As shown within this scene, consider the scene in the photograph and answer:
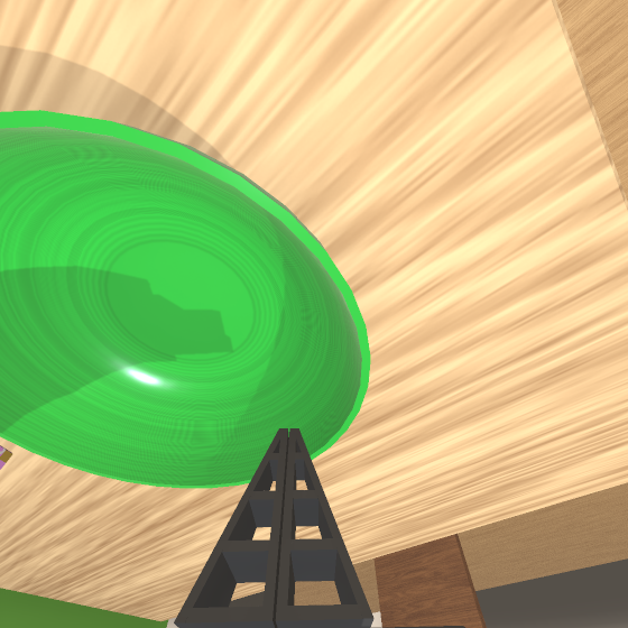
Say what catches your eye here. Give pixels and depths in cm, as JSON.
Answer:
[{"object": "bowl", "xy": [162, 310], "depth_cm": 15.3}]

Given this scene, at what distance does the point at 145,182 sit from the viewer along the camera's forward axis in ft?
0.357

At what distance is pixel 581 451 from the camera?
0.229 metres

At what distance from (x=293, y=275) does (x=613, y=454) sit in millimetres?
271

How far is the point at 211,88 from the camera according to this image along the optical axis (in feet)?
0.346

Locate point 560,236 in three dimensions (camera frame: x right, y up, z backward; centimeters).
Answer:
(10.2, 3.2, -13.5)

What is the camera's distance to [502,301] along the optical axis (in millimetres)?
154

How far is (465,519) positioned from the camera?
29.6 cm

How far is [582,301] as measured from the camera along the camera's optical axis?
15.4 centimetres

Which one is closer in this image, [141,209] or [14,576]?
[141,209]

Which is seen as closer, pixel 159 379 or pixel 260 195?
pixel 260 195

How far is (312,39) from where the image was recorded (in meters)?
0.098

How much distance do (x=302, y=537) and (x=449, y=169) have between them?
13.70 inches

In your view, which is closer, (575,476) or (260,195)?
(260,195)

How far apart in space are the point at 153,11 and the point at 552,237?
0.162m

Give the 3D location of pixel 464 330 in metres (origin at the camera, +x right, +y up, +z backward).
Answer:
(0.077, -0.008, -0.164)

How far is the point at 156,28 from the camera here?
0.318ft

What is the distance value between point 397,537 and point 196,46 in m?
0.394
